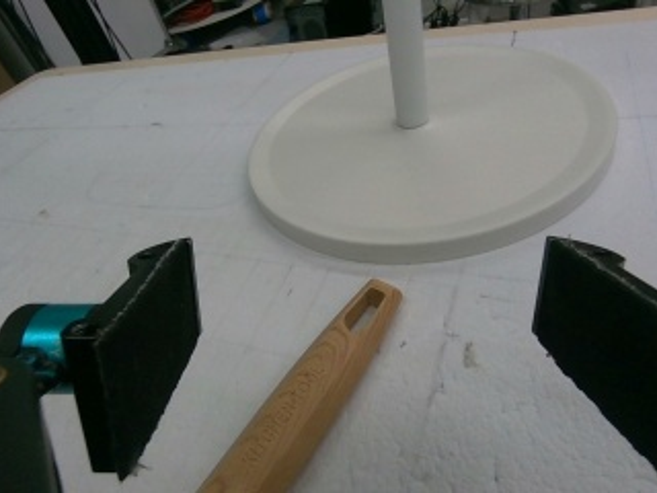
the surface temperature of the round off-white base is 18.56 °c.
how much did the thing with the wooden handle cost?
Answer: i can't tell what it cost from the photo.
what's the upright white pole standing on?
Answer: it's standing on a flat, round off-white base.
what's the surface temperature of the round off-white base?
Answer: its surface temperature is 18.56 °c.
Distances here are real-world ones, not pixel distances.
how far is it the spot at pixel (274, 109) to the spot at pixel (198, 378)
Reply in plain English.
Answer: Somewhere around 0.229 metres.
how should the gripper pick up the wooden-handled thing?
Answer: close the jaws gently across the sides of the handle and lift it slowly so it doesn't twist.
